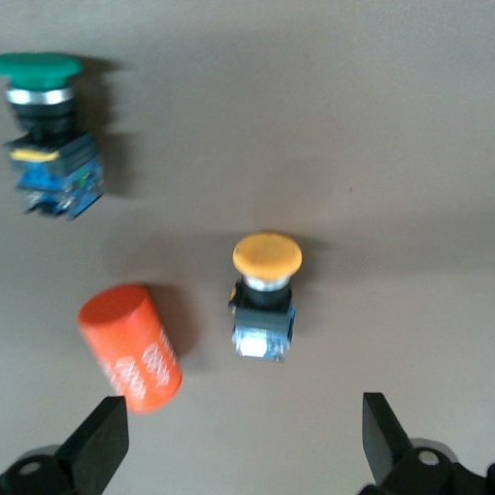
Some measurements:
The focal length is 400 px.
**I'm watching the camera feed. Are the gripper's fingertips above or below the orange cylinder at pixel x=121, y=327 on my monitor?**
below

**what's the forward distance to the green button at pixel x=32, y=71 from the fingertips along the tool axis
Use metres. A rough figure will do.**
0.03 metres

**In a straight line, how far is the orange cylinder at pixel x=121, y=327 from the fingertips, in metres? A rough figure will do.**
0.12 metres

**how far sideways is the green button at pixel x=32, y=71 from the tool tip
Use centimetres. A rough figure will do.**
10 centimetres to the left

